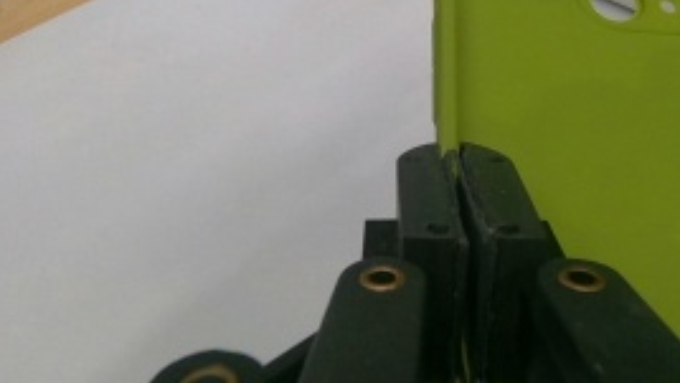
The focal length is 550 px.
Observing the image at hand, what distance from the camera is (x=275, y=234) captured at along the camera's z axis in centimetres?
25.2

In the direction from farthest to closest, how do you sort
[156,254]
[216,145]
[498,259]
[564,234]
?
[216,145] → [156,254] → [564,234] → [498,259]

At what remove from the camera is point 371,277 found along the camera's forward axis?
0.232ft

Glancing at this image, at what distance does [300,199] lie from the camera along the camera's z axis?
262mm

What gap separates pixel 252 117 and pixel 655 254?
0.233 meters

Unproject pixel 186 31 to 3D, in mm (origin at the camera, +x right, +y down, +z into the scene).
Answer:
(-95, -101, 351)

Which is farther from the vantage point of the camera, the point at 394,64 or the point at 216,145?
the point at 394,64

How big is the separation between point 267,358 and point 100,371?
0.064 metres

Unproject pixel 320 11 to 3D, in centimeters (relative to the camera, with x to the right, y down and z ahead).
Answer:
(-1.2, -11.6, 35.0)

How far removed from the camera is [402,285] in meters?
0.068

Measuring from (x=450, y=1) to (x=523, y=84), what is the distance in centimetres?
2.3

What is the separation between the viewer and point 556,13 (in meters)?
0.120

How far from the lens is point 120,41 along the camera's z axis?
1.154 ft

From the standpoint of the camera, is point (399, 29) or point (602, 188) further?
point (399, 29)

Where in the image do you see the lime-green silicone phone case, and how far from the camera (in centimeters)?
[617, 171], 10.1 centimeters

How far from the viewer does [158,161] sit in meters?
0.287

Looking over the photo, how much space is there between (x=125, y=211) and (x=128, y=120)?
62 millimetres

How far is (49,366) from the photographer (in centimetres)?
22.8
